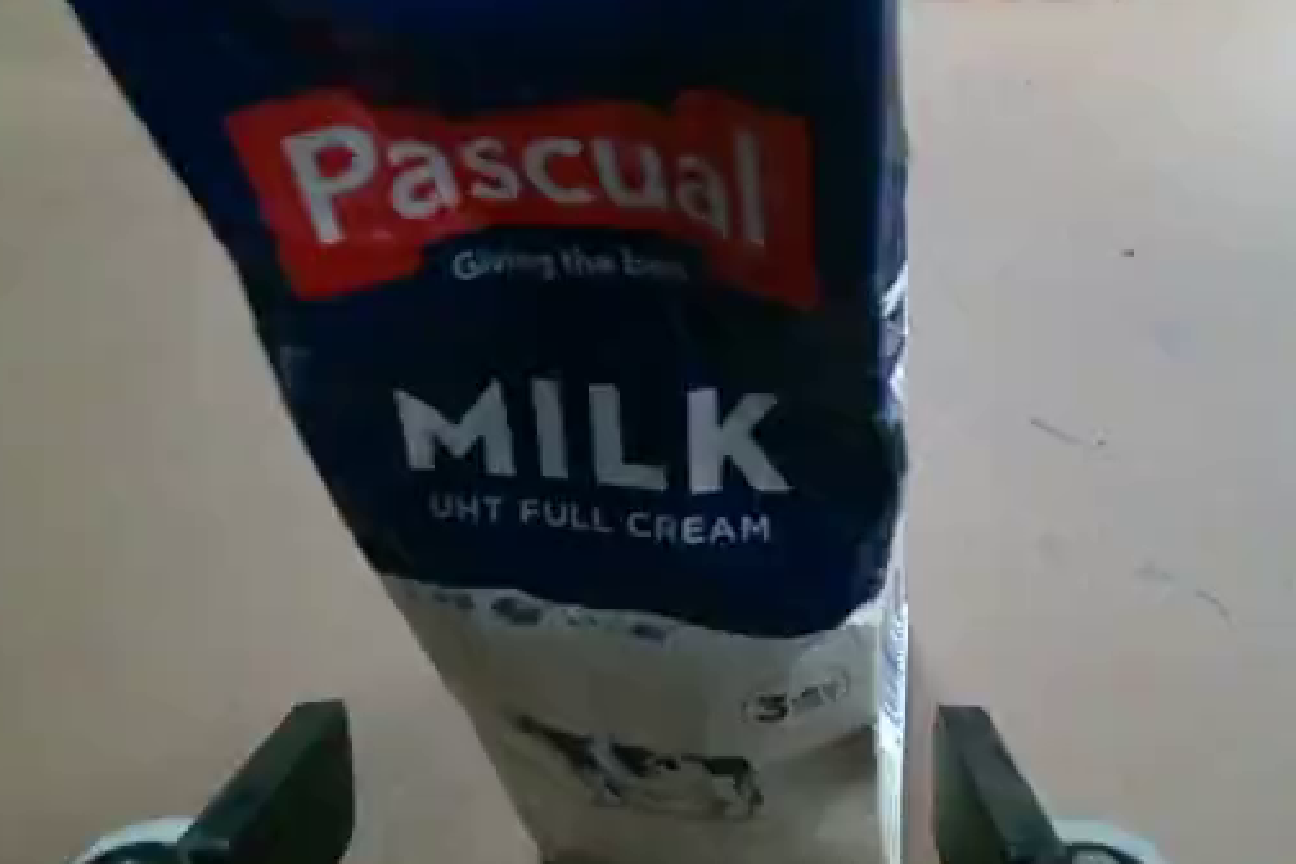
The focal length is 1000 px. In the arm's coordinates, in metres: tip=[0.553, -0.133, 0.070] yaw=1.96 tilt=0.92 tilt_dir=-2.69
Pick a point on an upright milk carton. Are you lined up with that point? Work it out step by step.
Upright milk carton: pixel (628, 335)
Going straight down, the gripper lands at: (650, 715)
Gap right in the picture ≈ 0.009 m (as if seen from straight overhead; perspective puts the point's pixel left of the landing spot)
Gap up in the picture ≈ -0.002 m
Picture right, in the arm's axes = (cos(yaw), sin(yaw)) = (cos(1.96), sin(1.96)) = (-0.379, 0.925)
Picture up, in the arm's axes = (-sin(yaw), cos(yaw)) = (-0.925, -0.379)
Move = gap right × picture right + gap up × picture up = 0.009 × (-0.379, 0.925) + (-0.002) × (-0.925, -0.379) = (-0.002, 0.009) m
Goal = tip + move = (0.553, -0.133) + (-0.002, 0.009) = (0.551, -0.124) m
Length of the move = √((-0.002)² + 0.009²) = 0.009 m
Lined up (within 0.02 m)? 0.009 < 0.02, so yes
